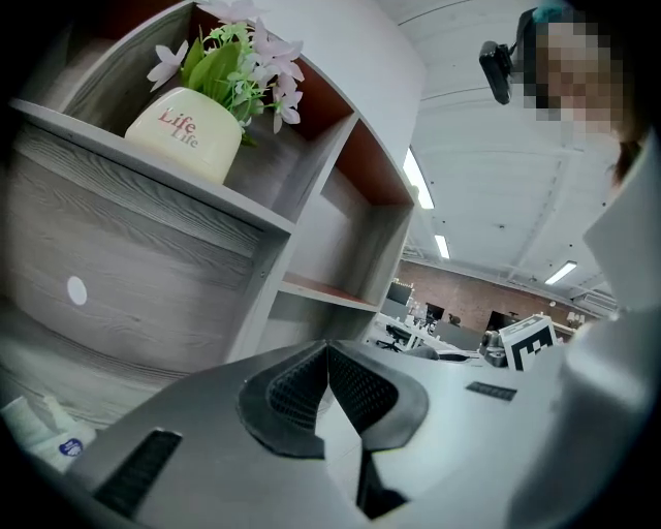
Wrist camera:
- Give the depth of point (257,190) relative to the camera. Measure in millimetres. Number only.
= 247
- Is point (347,361) set back farther from the camera than point (428,352)? (Y/N)
= N
- Estimate how far from the lens point (360,405) is. Measure in millimetres. Number only.
= 70
- Which object, point (271,372) or point (437,252), has more distance to the camera?
= point (437,252)
- Tell me the distance from the viewpoint to point (318,126). Measure in millimetres. Number only.
= 228
- Calculate the distance from point (318,126) to point (360,405). Measure in millimetres. Number only.
= 370
